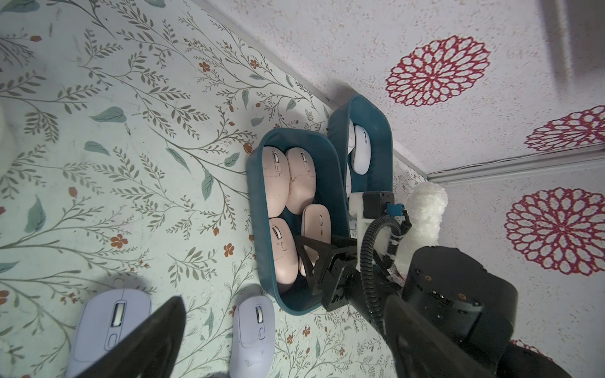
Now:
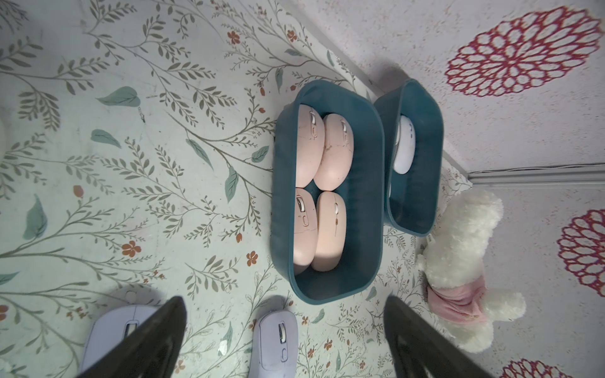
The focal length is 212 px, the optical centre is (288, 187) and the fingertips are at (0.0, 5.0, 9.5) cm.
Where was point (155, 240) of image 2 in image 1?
[140, 233]
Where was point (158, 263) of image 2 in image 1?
[143, 254]
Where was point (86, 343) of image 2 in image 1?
[77, 326]
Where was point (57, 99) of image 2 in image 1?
[57, 117]
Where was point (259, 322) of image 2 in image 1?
[238, 306]
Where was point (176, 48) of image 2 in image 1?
[156, 76]
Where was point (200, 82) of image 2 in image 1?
[177, 101]
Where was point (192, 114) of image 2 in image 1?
[171, 127]
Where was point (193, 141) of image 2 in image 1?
[173, 149]
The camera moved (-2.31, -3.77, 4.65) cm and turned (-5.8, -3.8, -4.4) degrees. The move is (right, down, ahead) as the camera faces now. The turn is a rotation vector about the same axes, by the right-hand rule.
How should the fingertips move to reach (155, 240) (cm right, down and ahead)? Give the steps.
Match in image 1: (140, 233)
Lens distortion: small
Corrected for the turn = (140, 233) rotated by (5.8, 3.8, 4.4) degrees = (160, 199)
Parallax in y = 199 − 240 = -41 px
Pixels from centre = 199 − 187 = 12 px
Depth = (focal length × move down − pixels from centre × move ahead) ÷ parallax = (212 × (-3.77) − 12 × 4.65) ÷ (-41) = (-799.24 − 55.8) ÷ (-41) = -855.04 ÷ (-41) = 20.9 cm
Right of the camera ≈ -13.0 cm
Down from the camera ≈ 4.9 cm
Offset = (right, down, depth) − fingertips = (-13.0, 4.9, 20.9) − (0.0, 5.0, 9.5) = (-13.0, -0.1, 11.4) cm
Would closing now pinch that exact spot? no
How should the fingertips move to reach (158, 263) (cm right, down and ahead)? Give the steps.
Match in image 1: (143, 254)
Lens distortion: small
Corrected for the turn = (143, 254) rotated by (5.8, 3.8, 4.4) degrees = (162, 219)
Parallax in y = 219 − 263 = -44 px
Pixels from centre = 219 − 187 = 32 px
Depth = (focal length × move down − pixels from centre × move ahead) ÷ parallax = (212 × (-3.77) − 32 × 4.65) ÷ (-44) = (-799.24 − 148.8) ÷ (-44) = -948.04 ÷ (-44) = 21.5 cm
Right of the camera ≈ -13.2 cm
Down from the camera ≈ 7.3 cm
Offset = (right, down, depth) − fingertips = (-13.2, 7.3, 21.5) − (0.0, 5.0, 9.5) = (-13.2, 2.3, 12.0) cm
Would closing now pinch that exact spot? no
